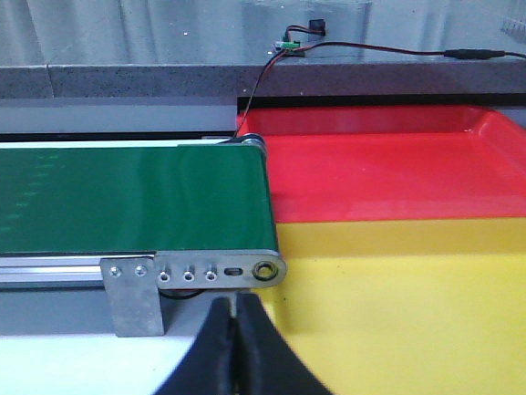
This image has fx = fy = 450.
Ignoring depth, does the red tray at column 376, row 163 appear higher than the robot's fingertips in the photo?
yes
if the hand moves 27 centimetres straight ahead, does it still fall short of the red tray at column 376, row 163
yes
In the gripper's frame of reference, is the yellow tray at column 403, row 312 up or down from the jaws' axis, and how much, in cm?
11.2 centimetres down
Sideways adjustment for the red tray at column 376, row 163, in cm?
16.0 centimetres right
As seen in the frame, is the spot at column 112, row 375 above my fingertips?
no
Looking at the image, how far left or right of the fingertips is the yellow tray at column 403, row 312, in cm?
11.9 centimetres right
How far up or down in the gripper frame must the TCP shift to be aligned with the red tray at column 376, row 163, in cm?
6.1 centimetres down
